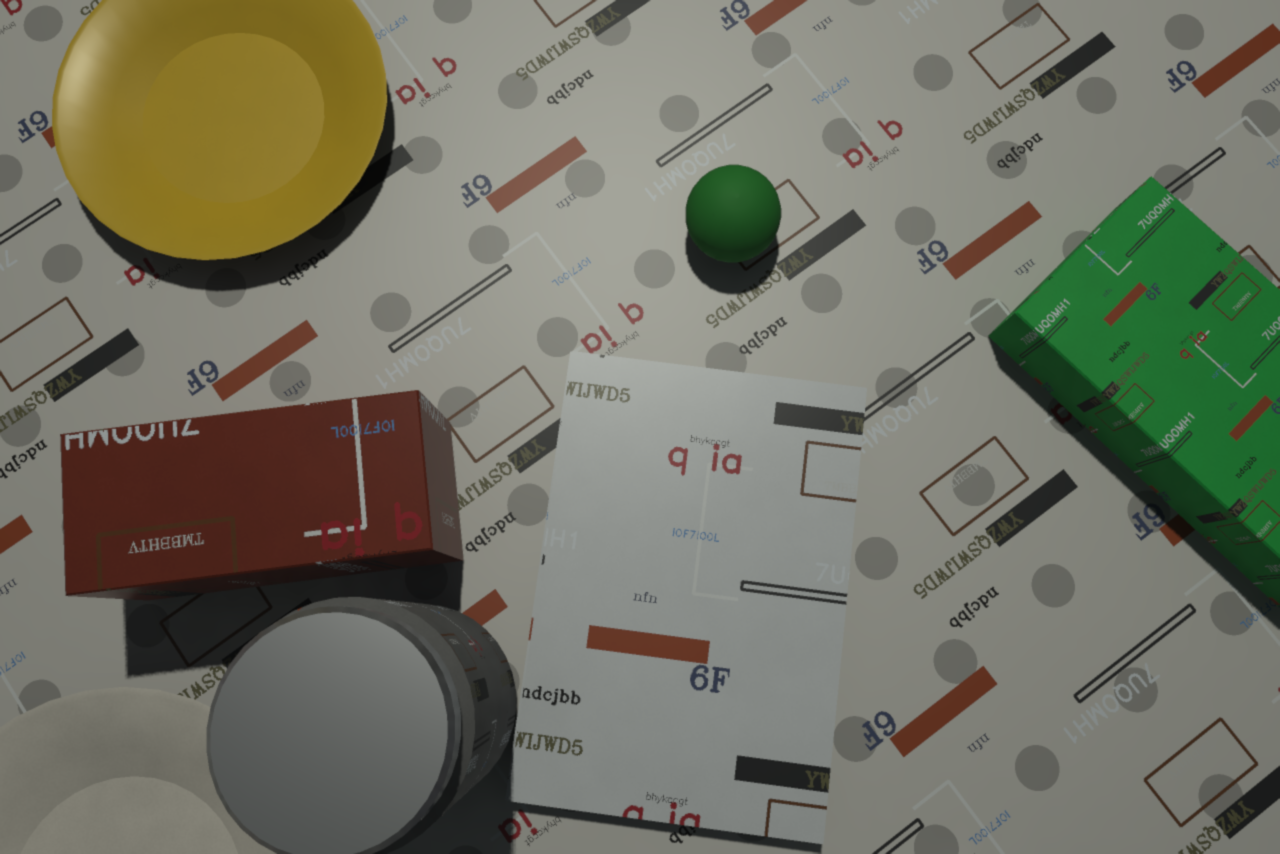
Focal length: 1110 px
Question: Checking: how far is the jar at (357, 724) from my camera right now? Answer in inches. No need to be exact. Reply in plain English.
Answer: The jar at (357, 724) sits about 13 inches away.

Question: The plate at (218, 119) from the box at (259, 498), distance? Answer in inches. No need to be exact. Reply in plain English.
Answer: About 8 inches, straight-line.

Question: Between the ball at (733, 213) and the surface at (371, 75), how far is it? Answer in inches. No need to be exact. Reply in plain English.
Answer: About 7 inches.

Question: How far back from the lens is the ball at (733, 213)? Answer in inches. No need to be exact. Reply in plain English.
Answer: It's roughly 19 inches from the lens.

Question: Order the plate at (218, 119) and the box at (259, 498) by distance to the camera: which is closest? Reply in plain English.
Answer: The box is closer to the camera.

